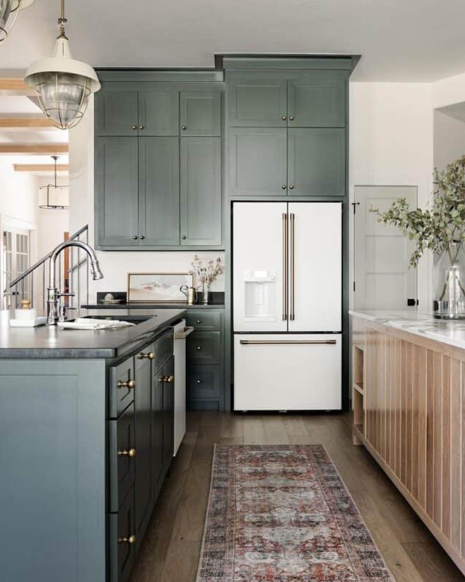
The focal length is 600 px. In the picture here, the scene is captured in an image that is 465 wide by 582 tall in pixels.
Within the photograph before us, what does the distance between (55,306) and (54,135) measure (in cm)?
600

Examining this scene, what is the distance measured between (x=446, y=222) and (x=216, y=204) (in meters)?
2.61

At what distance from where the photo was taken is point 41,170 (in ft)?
32.5

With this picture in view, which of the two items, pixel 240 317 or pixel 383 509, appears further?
pixel 240 317

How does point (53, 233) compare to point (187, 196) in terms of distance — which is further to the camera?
point (53, 233)

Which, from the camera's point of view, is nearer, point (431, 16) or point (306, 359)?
point (431, 16)

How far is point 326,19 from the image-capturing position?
425cm

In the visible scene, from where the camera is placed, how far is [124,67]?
17.0 ft

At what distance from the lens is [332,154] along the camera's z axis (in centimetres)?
500

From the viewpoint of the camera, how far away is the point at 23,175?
1012cm

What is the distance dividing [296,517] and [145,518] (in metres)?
0.77

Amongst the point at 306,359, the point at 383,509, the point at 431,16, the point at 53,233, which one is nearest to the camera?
the point at 383,509

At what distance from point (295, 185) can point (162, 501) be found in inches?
115

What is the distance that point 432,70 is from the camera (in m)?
5.18

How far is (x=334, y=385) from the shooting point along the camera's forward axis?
16.2 feet

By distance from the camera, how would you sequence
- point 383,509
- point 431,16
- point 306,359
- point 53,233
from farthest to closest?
point 53,233 → point 306,359 → point 431,16 → point 383,509

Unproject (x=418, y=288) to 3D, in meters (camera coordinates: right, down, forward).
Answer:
(1.72, -0.02, 5.53)

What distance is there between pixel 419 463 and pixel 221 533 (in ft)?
2.94

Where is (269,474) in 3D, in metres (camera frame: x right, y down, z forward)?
(0.21, 1.04, 3.37)

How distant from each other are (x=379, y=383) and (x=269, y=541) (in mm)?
1163

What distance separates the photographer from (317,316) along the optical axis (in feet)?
16.2

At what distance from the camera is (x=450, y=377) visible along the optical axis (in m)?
2.10

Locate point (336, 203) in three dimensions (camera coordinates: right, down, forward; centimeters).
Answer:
(86, -72, 496)
